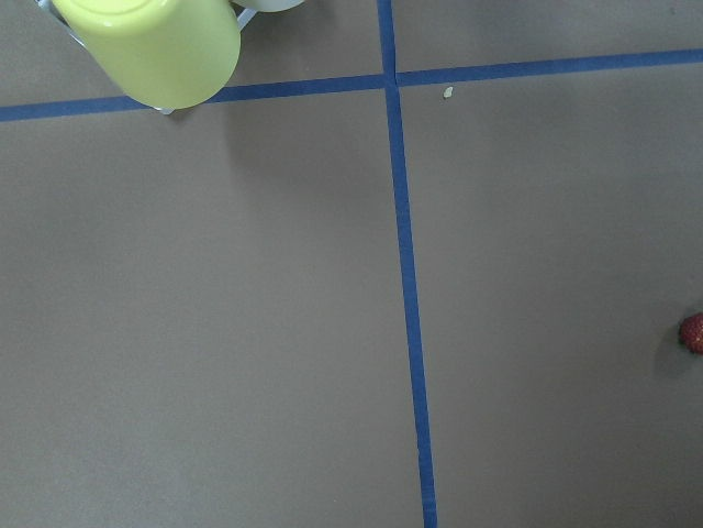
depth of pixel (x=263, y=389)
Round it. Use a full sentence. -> The distance between the lens and pixel (x=263, y=389) is 36 centimetres.
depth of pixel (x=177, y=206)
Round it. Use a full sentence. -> The distance between the lens and pixel (x=177, y=206) is 36 centimetres.
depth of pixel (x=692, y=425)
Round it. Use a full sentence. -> The distance between the lens and pixel (x=692, y=425) is 38 centimetres.
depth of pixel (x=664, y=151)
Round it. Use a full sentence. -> The distance between the lens and pixel (x=664, y=151) is 37 centimetres.
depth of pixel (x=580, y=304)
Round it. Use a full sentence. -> The distance between the lens and pixel (x=580, y=304) is 37 centimetres.
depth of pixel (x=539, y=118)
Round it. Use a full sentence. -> The distance between the lens and pixel (x=539, y=118) is 36 centimetres.
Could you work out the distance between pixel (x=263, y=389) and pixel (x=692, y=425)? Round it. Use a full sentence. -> The straight-line distance between pixel (x=263, y=389) and pixel (x=692, y=425) is 32 centimetres.
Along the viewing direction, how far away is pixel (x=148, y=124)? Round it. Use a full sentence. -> In this image, the depth of pixel (x=148, y=124) is roughly 35 centimetres.
